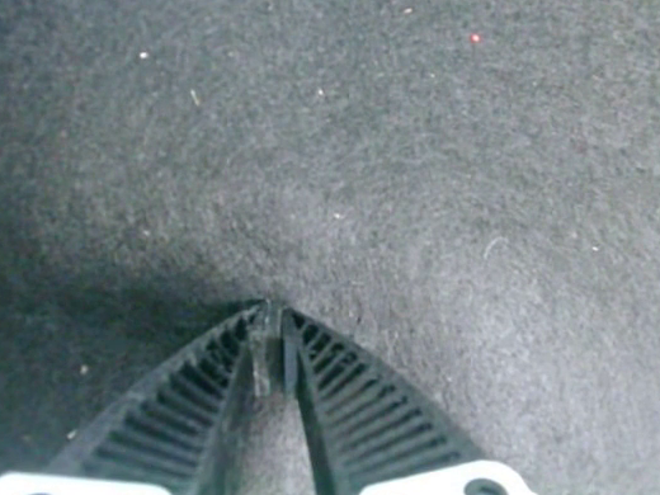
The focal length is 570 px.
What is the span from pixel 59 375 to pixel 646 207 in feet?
0.488

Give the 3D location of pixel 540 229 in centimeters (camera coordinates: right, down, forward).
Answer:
(5.6, -0.5, 15.6)

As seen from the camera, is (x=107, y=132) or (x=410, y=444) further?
(x=107, y=132)

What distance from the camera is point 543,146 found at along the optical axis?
0.154 metres

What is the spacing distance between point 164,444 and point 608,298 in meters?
0.121

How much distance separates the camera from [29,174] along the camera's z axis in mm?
124

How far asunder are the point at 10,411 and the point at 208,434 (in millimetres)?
59

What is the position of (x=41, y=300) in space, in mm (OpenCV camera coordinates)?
(-63, 12, 125)

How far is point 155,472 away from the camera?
3.27 inches

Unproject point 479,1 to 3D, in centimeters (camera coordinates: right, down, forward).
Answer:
(3.8, -6.2, 14.6)

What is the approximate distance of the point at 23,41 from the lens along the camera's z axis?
4.94 inches

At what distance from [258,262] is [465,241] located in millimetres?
54

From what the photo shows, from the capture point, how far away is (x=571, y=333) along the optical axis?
6.19 inches

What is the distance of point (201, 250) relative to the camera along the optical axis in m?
0.138

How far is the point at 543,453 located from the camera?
15.6cm

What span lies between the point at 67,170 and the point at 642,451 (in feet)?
0.524

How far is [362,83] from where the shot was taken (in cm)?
14.6

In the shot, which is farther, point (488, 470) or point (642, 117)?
point (642, 117)

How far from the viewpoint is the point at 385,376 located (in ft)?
0.338

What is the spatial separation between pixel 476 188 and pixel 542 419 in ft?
0.206
